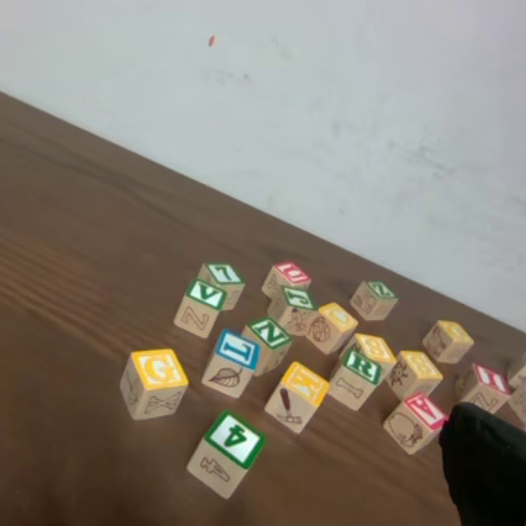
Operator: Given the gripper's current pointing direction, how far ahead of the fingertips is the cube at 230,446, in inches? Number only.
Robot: 4.8
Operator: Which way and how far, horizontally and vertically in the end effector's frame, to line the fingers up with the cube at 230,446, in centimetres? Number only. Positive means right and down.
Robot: +1.2, +13.6
